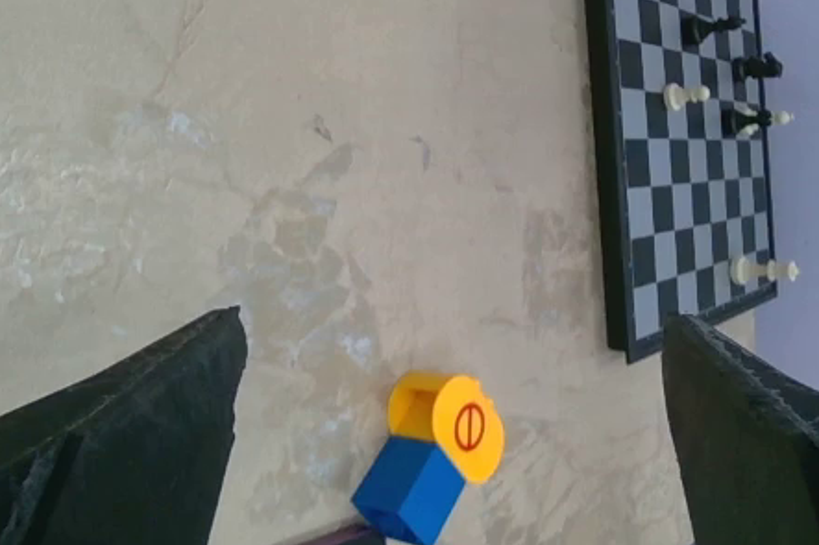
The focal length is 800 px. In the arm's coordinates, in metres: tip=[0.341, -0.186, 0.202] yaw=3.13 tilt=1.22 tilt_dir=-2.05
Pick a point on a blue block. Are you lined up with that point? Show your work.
Blue block: pixel (409, 492)
Going straight down, the gripper lands at: (23, 319)
Offset right in the picture ≈ 0.162 m
Offset up in the picture ≈ -0.077 m
Picture right, in the arm's axes = (cos(yaw), sin(yaw)) = (cos(3.13), sin(3.13)) = (-1.000, 0.012)
Picture up, in the arm's axes = (-sin(yaw), cos(yaw)) = (-0.012, -1.000)
Move = offset right × picture right + offset up × picture up = 0.162 × (-1.000, 0.012) + (-0.077) × (-0.012, -1.000) = (-0.161, 0.079) m
New position = tip + move = (0.341, -0.186) + (-0.161, 0.079) = (0.180, -0.107) m
Length of the move = √((-0.161)² + 0.079²) = 0.179 m
Lined up (within 0.02 m)? 0.179 ≥ 0.02, so no
